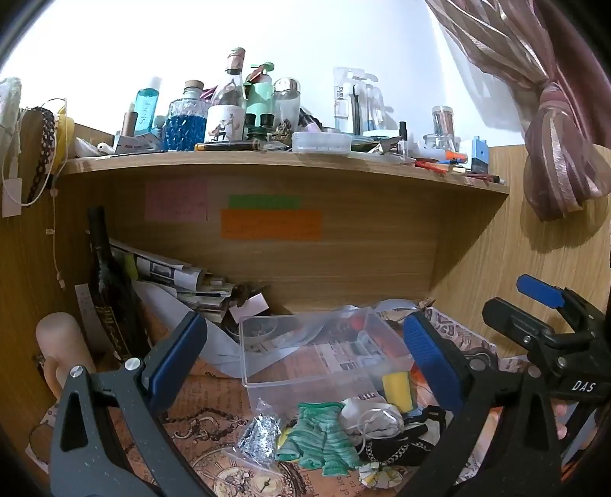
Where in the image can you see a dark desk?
Dark desk not found

What's the camera depth reading for the green striped cloth in mm?
188 mm

does the yellow sponge sit further than 400 mm away from the lens
No

